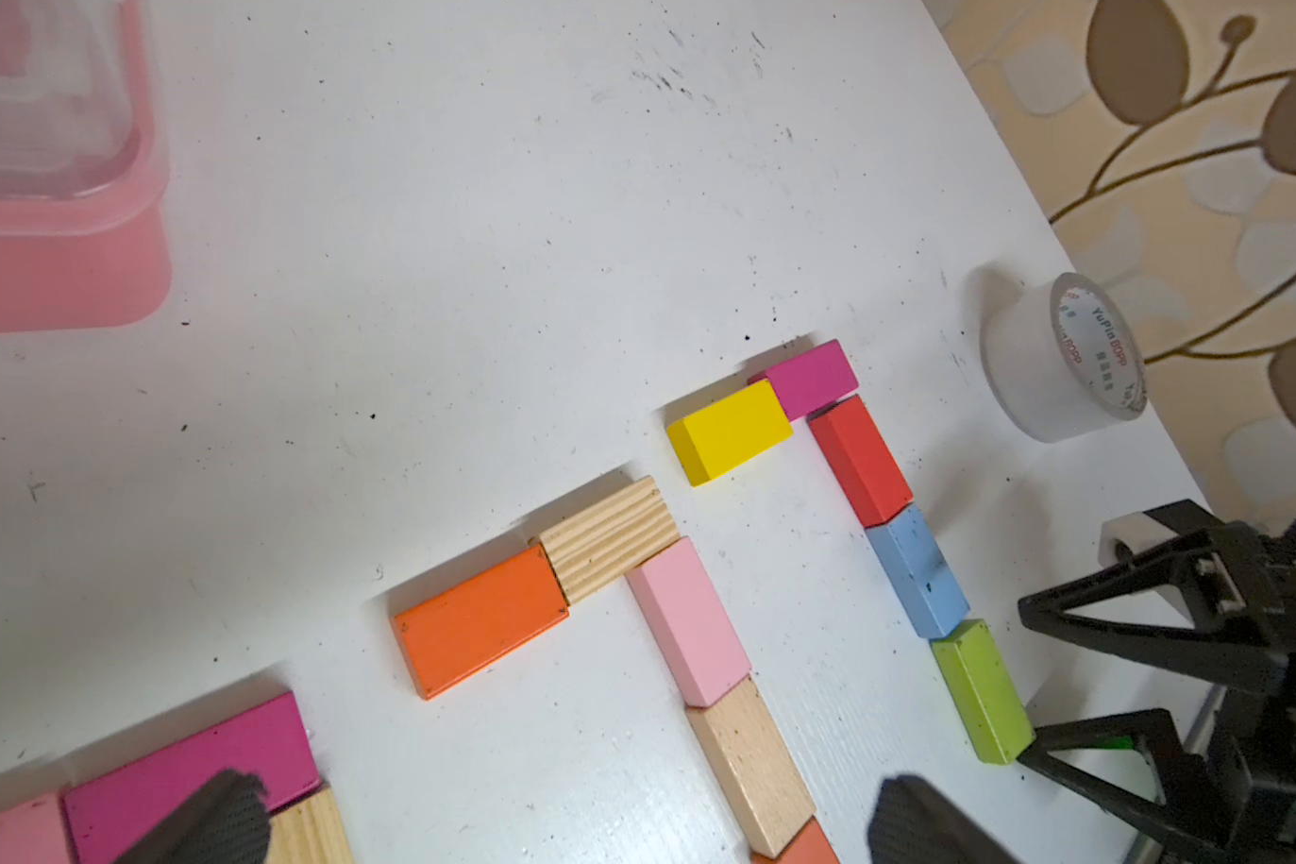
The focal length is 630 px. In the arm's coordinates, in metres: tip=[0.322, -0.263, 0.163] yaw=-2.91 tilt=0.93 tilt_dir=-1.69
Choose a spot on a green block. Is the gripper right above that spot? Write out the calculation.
Green block: pixel (1001, 729)
Spot straight below the gripper: (400, 758)
Offset right in the image ≈ 0.296 m
Offset up in the image ≈ 0.007 m
Image right, in the arm's axes = (cos(yaw), sin(yaw)) = (cos(-2.91), sin(-2.91)) = (-0.973, -0.230)
Image up, in the arm's axes = (-sin(yaw), cos(yaw)) = (0.230, -0.973)
Move = offset right · image right + offset up · image up = 0.296 · (-0.973, -0.230) + 0.007 · (0.230, -0.973) = (-0.286, -0.075) m
Goal = tip + move = (0.322, -0.263) + (-0.286, -0.075) = (0.036, -0.338) m
Length of the move = √((-0.286)² + (-0.075)²) = 0.296 m
Lined up (within 0.02 m)? 0.296 ≥ 0.02, so no
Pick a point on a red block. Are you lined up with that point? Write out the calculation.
Red block: pixel (868, 474)
Spot straight below the gripper: (400, 758)
Offset right in the image ≈ 0.225 m
Offset up in the image ≈ 0.123 m
Image right, in the arm's axes = (cos(yaw), sin(yaw)) = (cos(-2.91), sin(-2.91)) = (-0.973, -0.230)
Image up, in the arm's axes = (-sin(yaw), cos(yaw)) = (0.230, -0.973)
Move = offset right · image right + offset up · image up = 0.225 · (-0.973, -0.230) + 0.123 · (0.230, -0.973) = (-0.191, -0.171) m
Goal = tip + move = (0.322, -0.263) + (-0.191, -0.171) = (0.131, -0.434) m
Length of the move = √((-0.191)² + (-0.171)²) = 0.256 m
Lined up (within 0.02 m)? 0.256 ≥ 0.02, so no
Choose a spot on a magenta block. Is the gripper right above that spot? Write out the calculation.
Magenta block: pixel (258, 741)
Spot straight below the gripper: (400, 758)
Offset right in the image ≈ -0.045 m
Offset up in the image ≈ 0.005 m
Image right, in the arm's axes = (cos(yaw), sin(yaw)) = (cos(-2.91), sin(-2.91)) = (-0.973, -0.230)
Image up, in the arm's axes = (-sin(yaw), cos(yaw)) = (0.230, -0.973)
Move = offset right · image right + offset up · image up = -0.045 · (-0.973, -0.230) + 0.005 · (0.230, -0.973) = (0.045, 0.005) m
Goal = tip + move = (0.322, -0.263) + (0.045, 0.005) = (0.367, -0.258) m
Length of the move = √(0.045² + 0.005²) = 0.045 m
Lined up (within 0.02 m)? 0.045 ≥ 0.02, so no
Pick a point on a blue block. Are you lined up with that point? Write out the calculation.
Blue block: pixel (906, 545)
Spot straight below the gripper: (400, 758)
Offset right in the image ≈ 0.246 m
Offset up in the image ≈ 0.090 m
Image right, in the arm's axes = (cos(yaw), sin(yaw)) = (cos(-2.91), sin(-2.91)) = (-0.973, -0.230)
Image up, in the arm's axes = (-sin(yaw), cos(yaw)) = (0.230, -0.973)
Move = offset right · image right + offset up · image up = 0.246 · (-0.973, -0.230) + 0.090 · (0.230, -0.973) = (-0.219, -0.144) m
Goal = tip + move = (0.322, -0.263) + (-0.219, -0.144) = (0.103, -0.407) m
Length of the move = √((-0.219)² + (-0.144)²) = 0.262 m
Lined up (within 0.02 m)? 0.262 ≥ 0.02, so no
